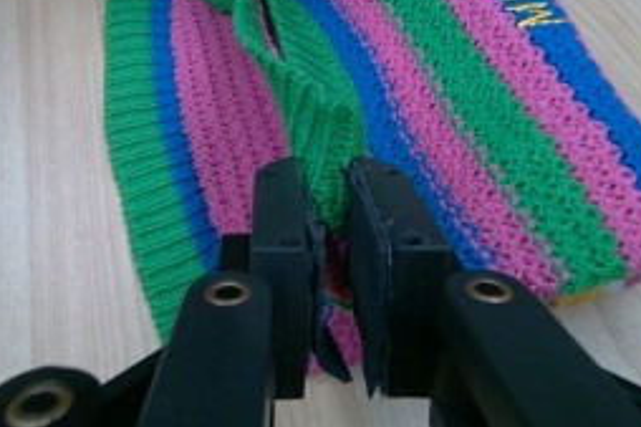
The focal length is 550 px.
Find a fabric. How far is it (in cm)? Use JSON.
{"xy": [331, 36], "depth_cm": 17.4}
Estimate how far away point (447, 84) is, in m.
0.156
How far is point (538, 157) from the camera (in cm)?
13.9
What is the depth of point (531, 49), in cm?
15.3
